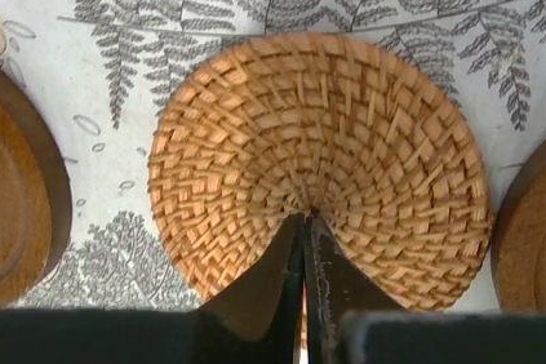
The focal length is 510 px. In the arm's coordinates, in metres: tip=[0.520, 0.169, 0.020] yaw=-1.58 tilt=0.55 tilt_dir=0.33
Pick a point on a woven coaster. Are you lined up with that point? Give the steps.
Woven coaster: pixel (305, 123)
Where the gripper would land: (313, 208)
Offset right in the image ≈ -0.001 m
Offset up in the image ≈ 0.029 m
Image right, in the arm's axes = (cos(yaw), sin(yaw)) = (cos(-1.58), sin(-1.58)) = (-0.009, -1.000)
Image up, in the arm's axes = (-sin(yaw), cos(yaw)) = (1.000, -0.009)
Move = offset right · image right + offset up · image up = -0.001 · (-0.009, -1.000) + 0.029 · (1.000, -0.009) = (0.029, 0.001) m
Goal = tip + move = (0.520, 0.169) + (0.029, 0.001) = (0.549, 0.170) m
Length of the move = √(0.029² + 0.001²) = 0.029 m
Lined up (within 0.02 m)? 0.029 ≥ 0.02, so no
